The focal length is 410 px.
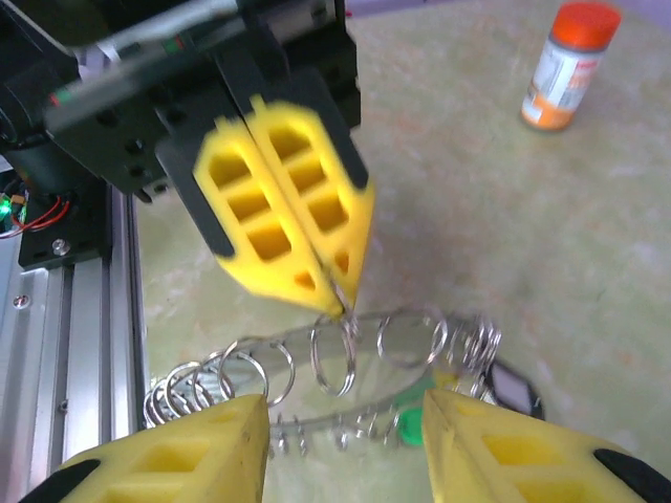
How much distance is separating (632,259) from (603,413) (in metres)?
0.139

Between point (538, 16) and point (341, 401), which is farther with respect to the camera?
point (538, 16)

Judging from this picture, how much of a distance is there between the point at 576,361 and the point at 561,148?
0.761 feet

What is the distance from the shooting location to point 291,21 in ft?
0.441

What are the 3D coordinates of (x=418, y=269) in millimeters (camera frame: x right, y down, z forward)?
(64, 14, 327)

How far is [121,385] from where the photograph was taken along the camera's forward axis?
10.94 inches

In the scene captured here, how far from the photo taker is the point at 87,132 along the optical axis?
11.9 cm

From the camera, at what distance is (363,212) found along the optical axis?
0.120 metres

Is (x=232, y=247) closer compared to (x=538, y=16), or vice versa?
(x=232, y=247)

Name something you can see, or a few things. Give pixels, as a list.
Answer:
- keyring (348, 381)

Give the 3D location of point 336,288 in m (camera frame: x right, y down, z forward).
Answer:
(-0.001, 0.011, 0.119)

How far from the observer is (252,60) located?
0.118m

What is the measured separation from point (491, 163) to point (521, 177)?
31 mm

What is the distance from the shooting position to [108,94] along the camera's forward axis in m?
0.116

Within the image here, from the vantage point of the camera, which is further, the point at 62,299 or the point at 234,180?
the point at 62,299

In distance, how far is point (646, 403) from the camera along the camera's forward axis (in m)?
0.261

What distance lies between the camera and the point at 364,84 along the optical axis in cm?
48.6

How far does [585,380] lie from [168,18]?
306mm
